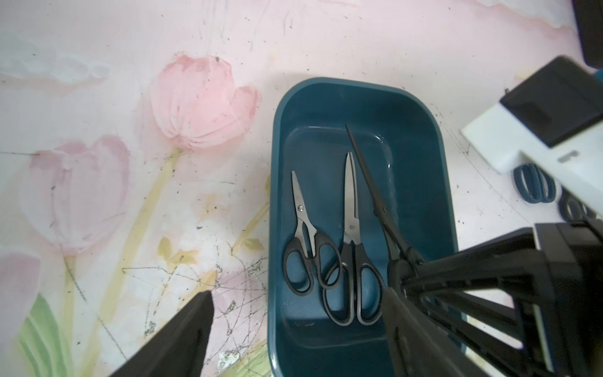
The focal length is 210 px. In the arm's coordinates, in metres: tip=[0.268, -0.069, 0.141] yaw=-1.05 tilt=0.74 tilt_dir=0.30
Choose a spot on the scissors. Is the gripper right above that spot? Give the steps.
Scissors: pixel (319, 238)
Where the gripper would land: (281, 279)
Gap right in the image: about 0.046 m
Gap up in the image: about 0.028 m
Image right, in the arm's axes = (cos(yaw), sin(yaw)) = (cos(-1.05), sin(-1.05)) = (0.498, -0.867)
Image up, in the arm's axes = (-sin(yaw), cos(yaw)) = (0.867, 0.498)
Move = gap right * image right + gap up * image up = 0.046 * (0.498, -0.867) + 0.028 * (0.867, 0.498) = (0.047, -0.026) m
Goal = tip + move = (0.268, -0.069) + (0.047, -0.026) = (0.315, -0.095) m
Distance to move = sqrt(0.047^2 + (-0.026)^2) = 0.054 m
Lined up (within 0.02 m)? 0.054 >= 0.02, so no
